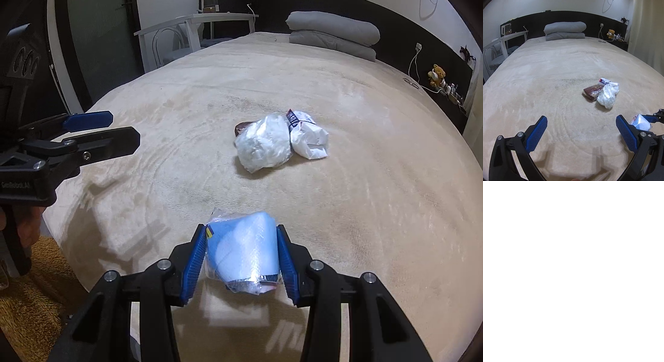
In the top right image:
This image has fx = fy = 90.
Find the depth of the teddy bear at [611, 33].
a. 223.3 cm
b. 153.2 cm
b
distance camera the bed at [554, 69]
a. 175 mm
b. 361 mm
b
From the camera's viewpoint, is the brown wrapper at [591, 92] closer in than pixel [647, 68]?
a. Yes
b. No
a
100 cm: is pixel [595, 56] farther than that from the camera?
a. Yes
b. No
b
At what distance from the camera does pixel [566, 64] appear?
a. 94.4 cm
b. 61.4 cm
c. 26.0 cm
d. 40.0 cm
d
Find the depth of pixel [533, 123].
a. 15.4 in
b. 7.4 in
b
